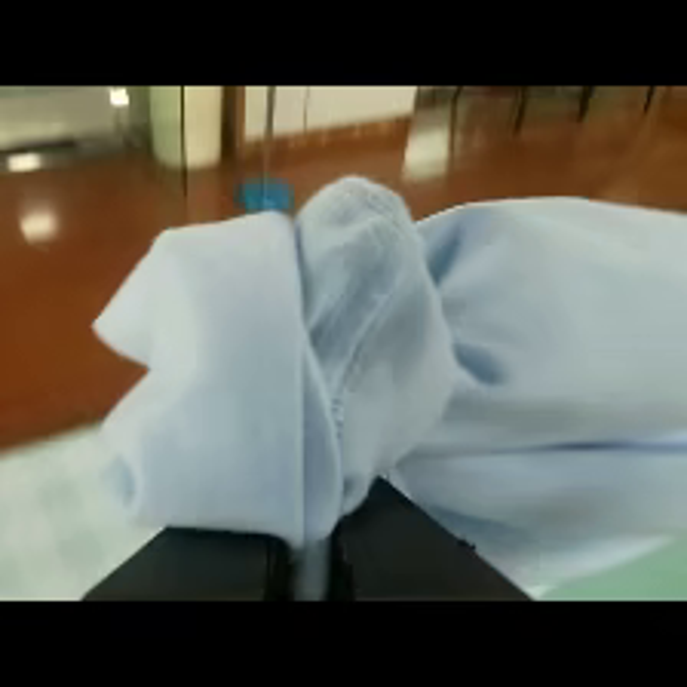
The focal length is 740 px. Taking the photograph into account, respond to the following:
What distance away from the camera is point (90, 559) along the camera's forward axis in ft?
2.362

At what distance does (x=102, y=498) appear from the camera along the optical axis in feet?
2.532

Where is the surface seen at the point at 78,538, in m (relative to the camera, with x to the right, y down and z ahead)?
(-0.241, 0.183, 0.735)

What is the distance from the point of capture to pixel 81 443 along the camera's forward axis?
0.821 metres

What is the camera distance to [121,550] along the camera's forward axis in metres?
0.733

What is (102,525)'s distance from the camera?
2.458 ft

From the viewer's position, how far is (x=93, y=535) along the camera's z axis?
2.429 ft

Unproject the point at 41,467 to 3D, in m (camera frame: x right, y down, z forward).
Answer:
(-0.299, 0.120, 0.790)

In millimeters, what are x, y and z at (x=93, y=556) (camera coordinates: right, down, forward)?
(-222, 198, 723)

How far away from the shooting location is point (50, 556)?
0.716 metres

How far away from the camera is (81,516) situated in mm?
752

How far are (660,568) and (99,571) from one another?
1.859ft

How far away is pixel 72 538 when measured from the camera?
2.406 ft
